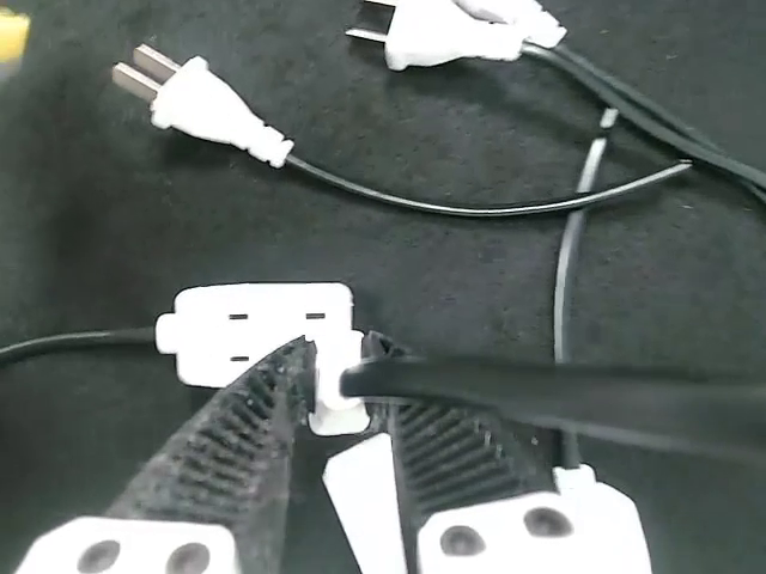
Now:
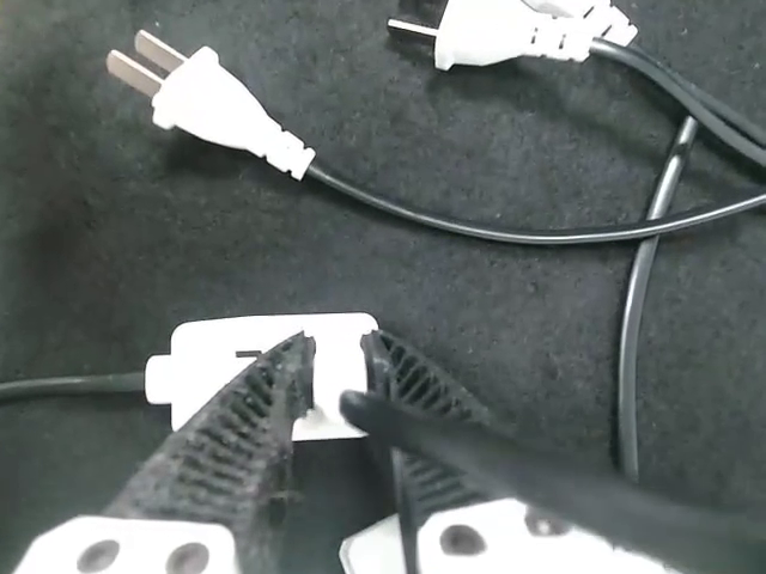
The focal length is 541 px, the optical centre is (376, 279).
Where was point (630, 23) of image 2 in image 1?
[560, 25]
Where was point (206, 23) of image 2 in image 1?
[195, 35]
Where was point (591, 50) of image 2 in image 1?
[522, 51]
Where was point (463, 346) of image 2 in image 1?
[426, 304]
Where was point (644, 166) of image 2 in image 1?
[573, 147]
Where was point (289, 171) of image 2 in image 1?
[267, 161]
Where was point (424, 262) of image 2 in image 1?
[389, 234]
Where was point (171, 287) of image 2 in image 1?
[174, 261]
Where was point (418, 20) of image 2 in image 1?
[373, 28]
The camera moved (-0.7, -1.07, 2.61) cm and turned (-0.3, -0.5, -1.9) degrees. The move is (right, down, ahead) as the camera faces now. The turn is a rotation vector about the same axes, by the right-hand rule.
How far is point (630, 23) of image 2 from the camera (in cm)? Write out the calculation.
Same point in image 1: (560, 25)
Lens distortion: small
With the camera's turn undone = (560, 25) rotated by (0.3, 0.5, 1.9) degrees = (574, 27)
Disparity in x = 574 - 630 = -56 px
Pixels from centre = 574 - 376 = 198 px
Depth = (focal length · move right - pixels from centre · move ahead) / disparity = (541 · (-0.7) - 198 · 2.61) / (-56) = (-378.7 - 516.78) / (-56) = -895.48 / (-56) = 16.0 cm
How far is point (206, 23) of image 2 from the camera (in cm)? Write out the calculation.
Same point in image 1: (195, 35)
Lens distortion: small
With the camera's turn undone = (195, 35) rotated by (0.3, 0.5, 1.9) degrees = (208, 26)
Disparity in y = 26 - 23 = 3 px, too small to triangulate
Depth ≈ 14.9 cm
